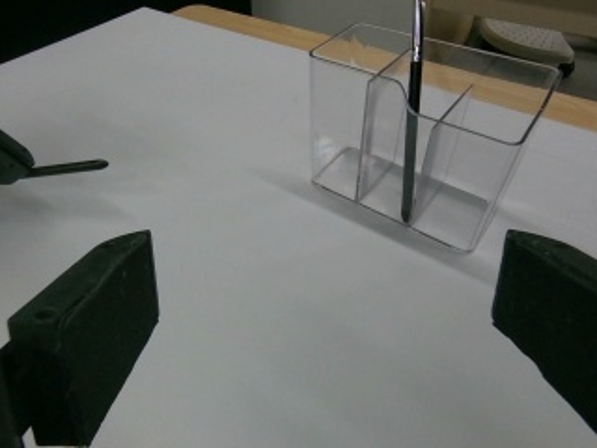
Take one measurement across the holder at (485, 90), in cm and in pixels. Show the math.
Real size ≈ 12.4 cm
Edges: (312, 70), (516, 164)
Size in pixels = √((516 − 312)² + (164 − 70)²) = 225 px
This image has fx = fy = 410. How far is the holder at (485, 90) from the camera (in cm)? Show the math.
Distance from the camera = focal length × real size / size in pixels = 410 × 12.4 / 225 = 22.6 cm
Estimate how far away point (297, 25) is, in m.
1.641
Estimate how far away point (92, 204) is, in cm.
30.5
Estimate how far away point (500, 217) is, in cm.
27.7
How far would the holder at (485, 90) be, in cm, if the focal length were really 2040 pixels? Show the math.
Distance from the camera = focal length × real size / size in pixels = 2040 × 12.4 / 225 = 112.4 cm
